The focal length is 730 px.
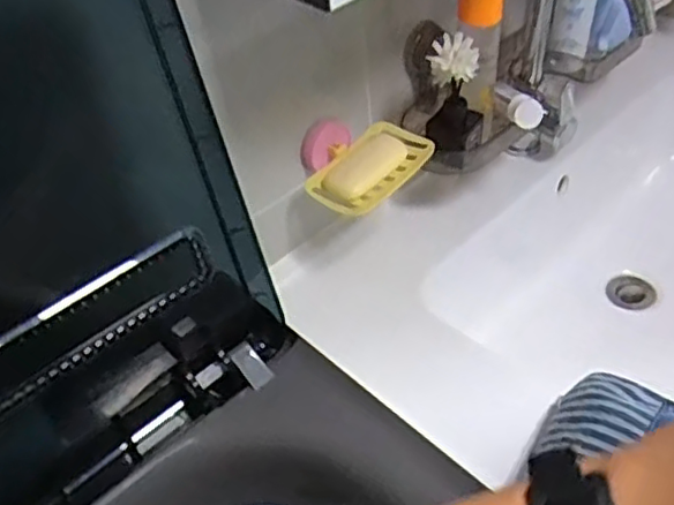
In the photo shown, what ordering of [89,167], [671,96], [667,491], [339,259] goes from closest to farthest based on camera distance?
[667,491]
[89,167]
[339,259]
[671,96]

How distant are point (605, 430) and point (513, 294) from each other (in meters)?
0.310

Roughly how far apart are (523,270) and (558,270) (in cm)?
4.6

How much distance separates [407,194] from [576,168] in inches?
11.37

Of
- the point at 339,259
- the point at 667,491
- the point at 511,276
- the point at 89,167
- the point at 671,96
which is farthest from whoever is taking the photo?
the point at 671,96

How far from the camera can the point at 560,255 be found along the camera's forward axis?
34.35 inches

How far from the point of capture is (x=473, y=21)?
67.9 centimetres

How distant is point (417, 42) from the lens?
2.500 ft

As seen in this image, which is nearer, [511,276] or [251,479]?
[251,479]

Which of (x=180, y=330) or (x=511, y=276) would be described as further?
(x=511, y=276)

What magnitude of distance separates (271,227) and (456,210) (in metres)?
0.225

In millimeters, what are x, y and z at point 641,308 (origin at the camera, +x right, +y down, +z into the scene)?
(365, 67, 865)

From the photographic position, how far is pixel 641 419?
1.780 ft

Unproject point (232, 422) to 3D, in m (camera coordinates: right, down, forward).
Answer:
(-0.072, 0.117, 0.506)

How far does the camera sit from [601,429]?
536 millimetres

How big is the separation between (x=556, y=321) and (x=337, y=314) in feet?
0.878

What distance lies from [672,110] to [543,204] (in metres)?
0.242

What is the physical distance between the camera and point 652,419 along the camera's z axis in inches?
21.39

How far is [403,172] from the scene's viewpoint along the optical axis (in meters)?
0.673

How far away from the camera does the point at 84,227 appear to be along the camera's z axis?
0.505 m

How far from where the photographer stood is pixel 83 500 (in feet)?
1.607

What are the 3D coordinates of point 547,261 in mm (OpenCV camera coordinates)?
(250, 10, 860)

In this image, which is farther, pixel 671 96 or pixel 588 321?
pixel 671 96
